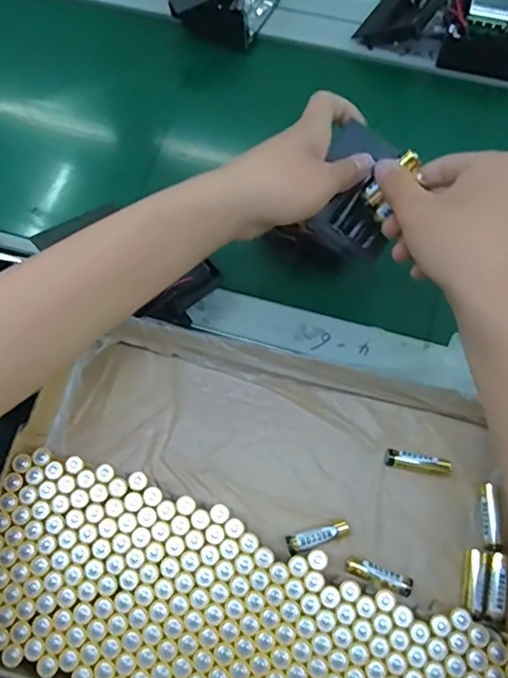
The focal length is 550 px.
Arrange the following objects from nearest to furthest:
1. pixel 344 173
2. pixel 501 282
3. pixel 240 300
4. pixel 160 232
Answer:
1. pixel 501 282
2. pixel 160 232
3. pixel 344 173
4. pixel 240 300

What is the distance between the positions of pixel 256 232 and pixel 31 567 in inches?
11.11

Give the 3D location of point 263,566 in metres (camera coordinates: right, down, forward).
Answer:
(0.007, 0.157, 0.377)

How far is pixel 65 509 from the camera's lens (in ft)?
1.282

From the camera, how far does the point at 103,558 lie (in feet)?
1.248

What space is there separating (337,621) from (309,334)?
0.226 meters

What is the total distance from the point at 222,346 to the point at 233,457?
3.60 inches

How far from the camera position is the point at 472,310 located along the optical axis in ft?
1.093

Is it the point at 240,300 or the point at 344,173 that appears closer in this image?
the point at 344,173

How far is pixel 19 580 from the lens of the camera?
1.242 ft

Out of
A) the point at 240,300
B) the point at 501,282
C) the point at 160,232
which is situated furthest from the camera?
the point at 240,300

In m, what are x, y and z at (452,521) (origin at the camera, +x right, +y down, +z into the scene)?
(0.155, 0.142, 0.426)

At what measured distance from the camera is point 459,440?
1.445 ft

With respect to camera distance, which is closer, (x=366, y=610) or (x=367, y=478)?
(x=366, y=610)

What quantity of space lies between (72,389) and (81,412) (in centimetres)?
2.4

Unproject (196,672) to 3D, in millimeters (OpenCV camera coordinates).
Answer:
(-38, 219, 358)

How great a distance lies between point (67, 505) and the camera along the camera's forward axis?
39.1 cm

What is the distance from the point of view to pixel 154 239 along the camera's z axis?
1.156 feet

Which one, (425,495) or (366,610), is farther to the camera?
(425,495)

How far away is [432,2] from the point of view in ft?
1.810

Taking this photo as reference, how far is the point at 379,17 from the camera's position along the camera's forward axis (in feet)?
1.952

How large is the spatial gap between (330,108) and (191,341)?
0.207 meters

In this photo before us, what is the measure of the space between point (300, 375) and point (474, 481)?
159mm
